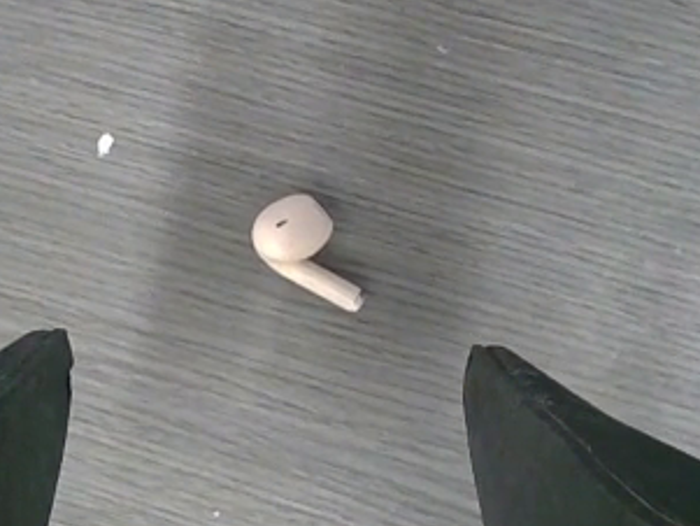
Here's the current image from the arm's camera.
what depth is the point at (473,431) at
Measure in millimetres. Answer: 146
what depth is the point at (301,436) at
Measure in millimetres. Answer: 225
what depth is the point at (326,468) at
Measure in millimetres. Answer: 226
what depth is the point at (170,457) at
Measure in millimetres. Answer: 228
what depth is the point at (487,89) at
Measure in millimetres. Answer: 208
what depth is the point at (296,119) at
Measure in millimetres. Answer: 211
